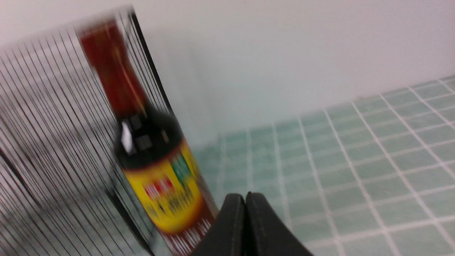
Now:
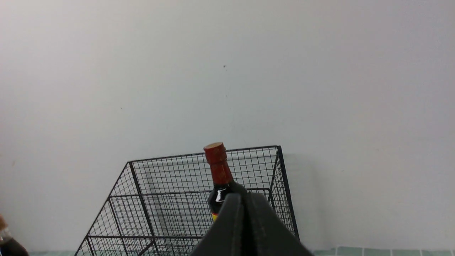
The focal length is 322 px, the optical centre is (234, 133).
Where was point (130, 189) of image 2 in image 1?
out of view
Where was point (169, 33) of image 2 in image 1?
out of view
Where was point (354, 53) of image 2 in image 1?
out of view
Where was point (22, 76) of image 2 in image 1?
out of view
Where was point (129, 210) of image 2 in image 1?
out of view
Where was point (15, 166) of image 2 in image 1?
out of view
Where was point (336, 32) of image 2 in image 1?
out of view
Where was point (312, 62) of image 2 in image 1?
out of view
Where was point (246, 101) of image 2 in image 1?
out of view
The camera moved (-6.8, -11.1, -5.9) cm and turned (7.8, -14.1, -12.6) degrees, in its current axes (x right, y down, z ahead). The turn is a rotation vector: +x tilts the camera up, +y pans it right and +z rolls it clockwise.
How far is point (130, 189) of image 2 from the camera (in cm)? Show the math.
In image 1: out of view, so can't triangulate
Estimated depth ≈ 78.4 cm
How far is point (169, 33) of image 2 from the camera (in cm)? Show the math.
In image 1: out of view, so can't triangulate
Estimated depth ≈ 61.9 cm
